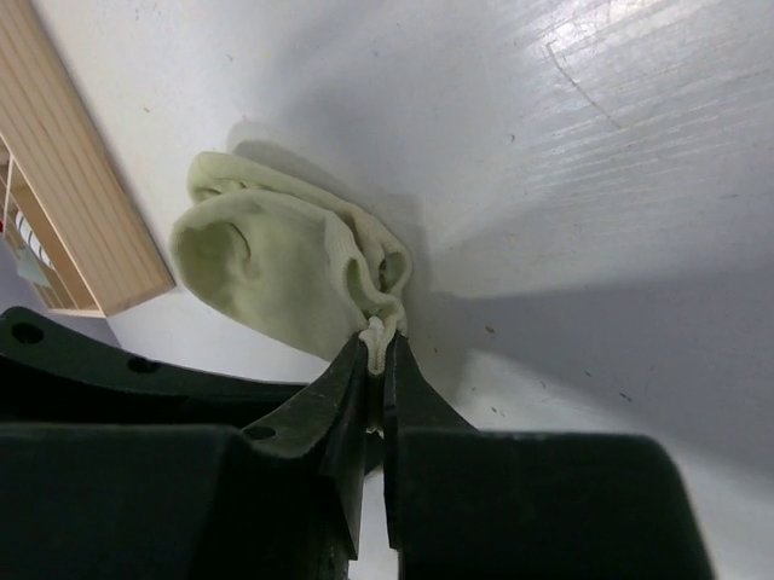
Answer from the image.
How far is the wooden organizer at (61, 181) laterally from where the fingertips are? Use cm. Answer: left by 20.8
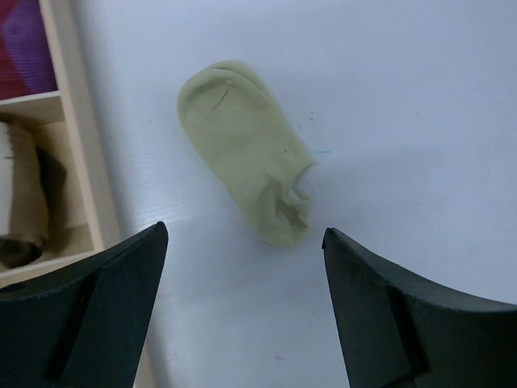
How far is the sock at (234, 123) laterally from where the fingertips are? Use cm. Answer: left by 1.5
